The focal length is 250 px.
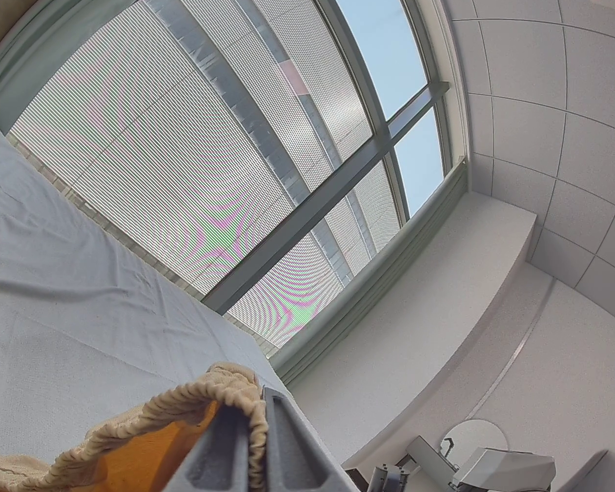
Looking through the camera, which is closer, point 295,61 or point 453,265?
point 295,61

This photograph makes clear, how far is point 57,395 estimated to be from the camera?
0.205m

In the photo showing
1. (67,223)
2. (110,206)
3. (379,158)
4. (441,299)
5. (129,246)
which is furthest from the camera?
(441,299)

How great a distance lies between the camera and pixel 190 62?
897 millimetres

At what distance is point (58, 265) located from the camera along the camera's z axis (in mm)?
395

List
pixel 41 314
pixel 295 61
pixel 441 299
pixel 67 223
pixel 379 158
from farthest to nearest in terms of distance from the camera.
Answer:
1. pixel 441 299
2. pixel 379 158
3. pixel 295 61
4. pixel 67 223
5. pixel 41 314

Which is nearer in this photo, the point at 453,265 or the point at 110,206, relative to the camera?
the point at 110,206

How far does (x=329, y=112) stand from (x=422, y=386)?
1966 mm

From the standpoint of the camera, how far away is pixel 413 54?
5.797 ft

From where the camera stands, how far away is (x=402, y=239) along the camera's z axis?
2114mm

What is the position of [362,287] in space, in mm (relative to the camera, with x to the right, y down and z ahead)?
(434, 316, 1984)

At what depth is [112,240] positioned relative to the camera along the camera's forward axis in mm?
789

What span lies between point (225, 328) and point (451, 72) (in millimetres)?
2601

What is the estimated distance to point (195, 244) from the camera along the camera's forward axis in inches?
49.41

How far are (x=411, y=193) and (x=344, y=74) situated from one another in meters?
1.223

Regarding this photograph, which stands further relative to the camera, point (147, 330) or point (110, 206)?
point (110, 206)

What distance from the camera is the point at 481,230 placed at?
7.482ft

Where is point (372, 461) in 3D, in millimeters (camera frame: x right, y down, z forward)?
(718, 1984, 1928)

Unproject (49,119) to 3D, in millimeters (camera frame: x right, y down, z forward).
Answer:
(-965, -530, 598)

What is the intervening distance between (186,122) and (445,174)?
2.535 meters

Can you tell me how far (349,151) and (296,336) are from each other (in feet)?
4.546

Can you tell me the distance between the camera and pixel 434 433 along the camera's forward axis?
1.935 metres

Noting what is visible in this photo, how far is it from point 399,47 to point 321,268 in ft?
5.898
